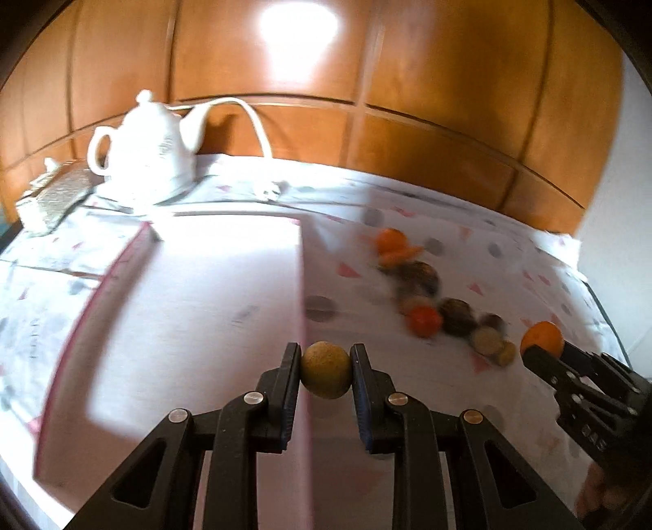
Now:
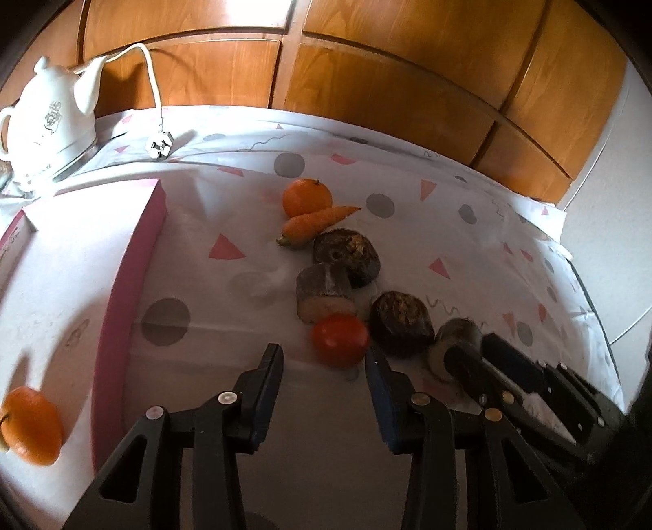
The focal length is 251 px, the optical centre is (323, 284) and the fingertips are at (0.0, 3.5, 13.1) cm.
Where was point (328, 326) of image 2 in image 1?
[420, 312]
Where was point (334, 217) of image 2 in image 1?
[411, 253]
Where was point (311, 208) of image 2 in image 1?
[396, 247]
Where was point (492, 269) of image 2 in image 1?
[514, 290]
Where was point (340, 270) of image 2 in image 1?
[420, 283]
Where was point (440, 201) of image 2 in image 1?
[475, 242]
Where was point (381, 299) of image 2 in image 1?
[445, 302]
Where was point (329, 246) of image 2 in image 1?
[412, 270]
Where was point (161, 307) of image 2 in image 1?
[314, 300]
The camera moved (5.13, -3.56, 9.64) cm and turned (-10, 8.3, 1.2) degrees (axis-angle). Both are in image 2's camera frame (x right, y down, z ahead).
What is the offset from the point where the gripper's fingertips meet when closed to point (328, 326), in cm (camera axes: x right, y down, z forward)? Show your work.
In image 1: (420, 312)
Lens distortion: small
Corrected for the turn = (420, 312) rotated by (10, -8.3, -1.2) degrees = (380, 266)
Parallax in y = 266 − 326 = -60 px
Pixels from centre = 266 − 284 = -18 px
Depth = (focal length × move down − pixels from centre × move ahead) ÷ parallax = (251 × (-3.56) − (-18) × 9.64) ÷ (-60) = (-893.56 − (-173.52)) ÷ (-60) = -720.04 ÷ (-60) = 12.0 cm
Right of the camera = (x − centre x) × depth ÷ focal length = (328 − 323) × 12.0 ÷ 251 = 0.2 cm
Down from the camera = (y − centre y) × depth ÷ focal length = (326 − 284) × 12.0 ÷ 251 = 2.0 cm
Offset = (right, down, depth) − fingertips = (0.2, 2.0, 12.0) − (0.0, 3.5, 13.1) = (0.2, -1.5, -1.1) cm
If I closed now, would that point be between the fingertips? maybe
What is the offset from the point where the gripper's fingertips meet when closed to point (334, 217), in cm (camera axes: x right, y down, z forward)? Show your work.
In image 1: (411, 253)
Lens distortion: too large to triangulate
Depth ≈ 17.2 cm
Right of the camera = (x − centre x) × depth ÷ focal length = (334 − 323) × 17.2 ÷ 251 = 0.8 cm
Down from the camera = (y − centre y) × depth ÷ focal length = (217 − 284) × 17.2 ÷ 251 = -4.6 cm
Offset = (right, down, depth) − fingertips = (0.8, -4.6, 17.2) − (0.0, 3.5, 13.1) = (0.8, -8.1, 4.1) cm
If I closed now, would that point be between the fingertips? no
